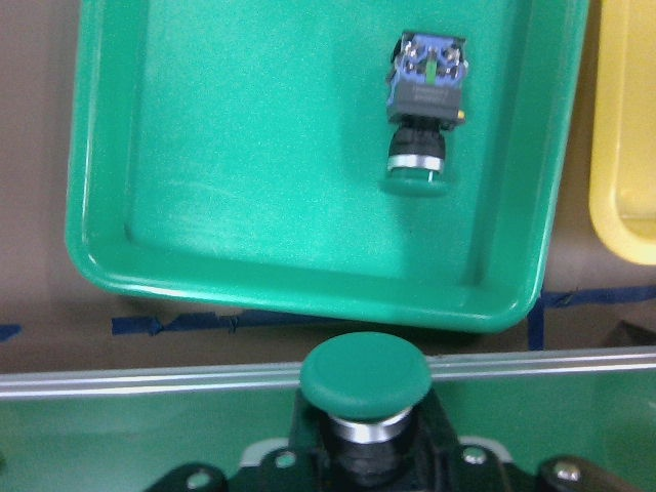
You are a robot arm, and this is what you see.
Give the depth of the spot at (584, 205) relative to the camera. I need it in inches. Its depth is about 11.0 in.
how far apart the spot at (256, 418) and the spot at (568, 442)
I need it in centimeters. It comes to 14.5 cm.
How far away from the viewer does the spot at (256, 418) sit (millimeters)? 214 mm from the camera.
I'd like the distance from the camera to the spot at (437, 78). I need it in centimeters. Approximately 23.8 cm.
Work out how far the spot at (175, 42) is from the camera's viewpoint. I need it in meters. About 0.257 m from the camera.
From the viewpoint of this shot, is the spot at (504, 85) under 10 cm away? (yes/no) No
